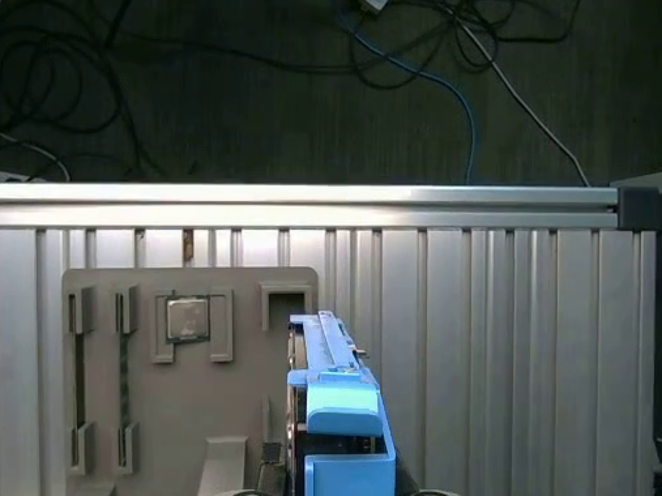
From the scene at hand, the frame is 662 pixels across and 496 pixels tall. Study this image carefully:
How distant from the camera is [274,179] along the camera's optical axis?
124.9 cm

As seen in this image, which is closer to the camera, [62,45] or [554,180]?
[62,45]

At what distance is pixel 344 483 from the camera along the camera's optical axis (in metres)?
0.110

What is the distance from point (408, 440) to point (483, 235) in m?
0.189

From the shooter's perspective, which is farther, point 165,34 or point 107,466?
point 165,34

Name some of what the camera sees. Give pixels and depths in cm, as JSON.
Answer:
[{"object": "grey tray", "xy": [152, 469], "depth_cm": 40.8}, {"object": "disk", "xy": [345, 435], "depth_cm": 11.6}, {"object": "bench", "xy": [516, 338], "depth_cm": 45.7}]

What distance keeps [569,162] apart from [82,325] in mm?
1270

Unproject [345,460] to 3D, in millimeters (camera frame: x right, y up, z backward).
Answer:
(3, -46, -110)

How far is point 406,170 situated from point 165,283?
0.961 meters

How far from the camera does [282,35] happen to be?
1253mm

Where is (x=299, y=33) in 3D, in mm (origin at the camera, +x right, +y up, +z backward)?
(-76, 518, -1258)

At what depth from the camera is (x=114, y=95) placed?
1.206 metres

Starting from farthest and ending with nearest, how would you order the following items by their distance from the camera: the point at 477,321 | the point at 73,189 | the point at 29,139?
the point at 29,139
the point at 477,321
the point at 73,189

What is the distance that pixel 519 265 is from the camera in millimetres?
458

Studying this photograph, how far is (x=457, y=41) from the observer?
130.4cm

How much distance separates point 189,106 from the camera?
4.025ft

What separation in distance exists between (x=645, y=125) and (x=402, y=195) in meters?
1.211

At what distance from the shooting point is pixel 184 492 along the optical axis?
1.349 feet
